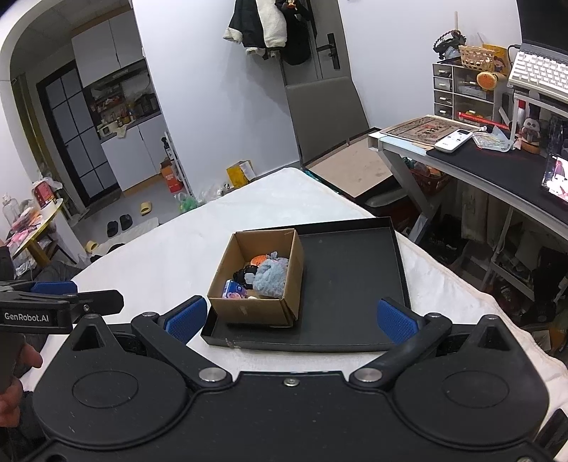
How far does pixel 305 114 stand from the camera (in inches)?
39.71

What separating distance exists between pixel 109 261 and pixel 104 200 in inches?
99.67

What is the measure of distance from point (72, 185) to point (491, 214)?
3858 mm

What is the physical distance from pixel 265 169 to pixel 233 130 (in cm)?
38.3

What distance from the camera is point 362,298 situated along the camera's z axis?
0.50m

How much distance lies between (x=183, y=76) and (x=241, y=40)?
17.79 inches

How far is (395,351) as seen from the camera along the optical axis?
0.07 m

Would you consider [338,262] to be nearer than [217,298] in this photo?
No

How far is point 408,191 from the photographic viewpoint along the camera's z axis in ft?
2.49

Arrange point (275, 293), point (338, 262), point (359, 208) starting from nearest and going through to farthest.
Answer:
point (275, 293) → point (338, 262) → point (359, 208)

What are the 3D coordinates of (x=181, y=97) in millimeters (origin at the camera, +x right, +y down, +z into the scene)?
(-701, -877, 1424)

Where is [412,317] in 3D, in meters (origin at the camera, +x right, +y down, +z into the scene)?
(0.048, 0.032, 0.093)

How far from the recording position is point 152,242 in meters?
0.84

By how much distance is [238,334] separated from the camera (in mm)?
487

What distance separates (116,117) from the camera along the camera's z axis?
2.31 metres

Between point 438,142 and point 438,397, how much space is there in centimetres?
55.2

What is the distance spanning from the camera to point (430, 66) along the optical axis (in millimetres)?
695

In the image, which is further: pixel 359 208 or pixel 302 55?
pixel 302 55

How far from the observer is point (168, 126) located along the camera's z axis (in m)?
1.48

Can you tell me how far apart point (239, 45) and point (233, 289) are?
5.356 feet

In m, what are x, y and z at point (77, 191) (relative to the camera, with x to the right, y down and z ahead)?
(-2.735, -0.558, 2.542)

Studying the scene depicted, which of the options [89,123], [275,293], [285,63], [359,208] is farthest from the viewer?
[89,123]

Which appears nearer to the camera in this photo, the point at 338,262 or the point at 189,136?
the point at 338,262
